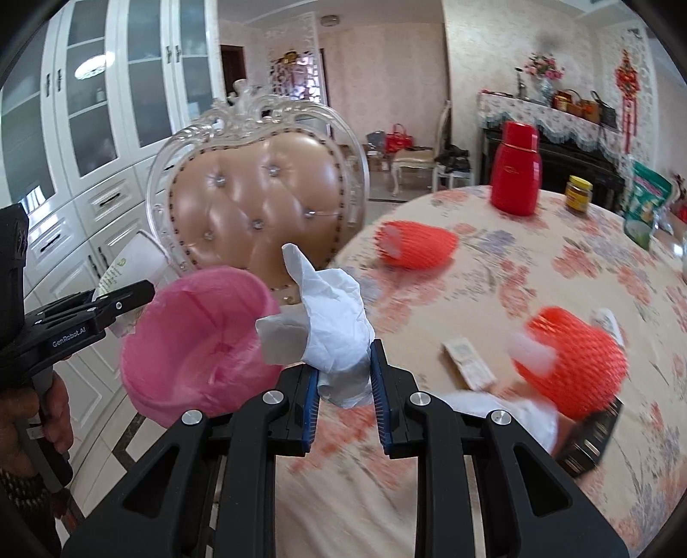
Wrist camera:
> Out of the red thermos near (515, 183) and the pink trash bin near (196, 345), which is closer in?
pink trash bin
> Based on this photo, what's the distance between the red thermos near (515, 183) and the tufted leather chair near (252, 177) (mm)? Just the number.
616
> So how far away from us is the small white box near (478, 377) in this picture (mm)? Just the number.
226
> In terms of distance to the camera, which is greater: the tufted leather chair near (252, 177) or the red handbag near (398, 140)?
red handbag
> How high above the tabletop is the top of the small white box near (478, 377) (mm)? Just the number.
17
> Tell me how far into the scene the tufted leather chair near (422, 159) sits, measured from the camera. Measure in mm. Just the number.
2471
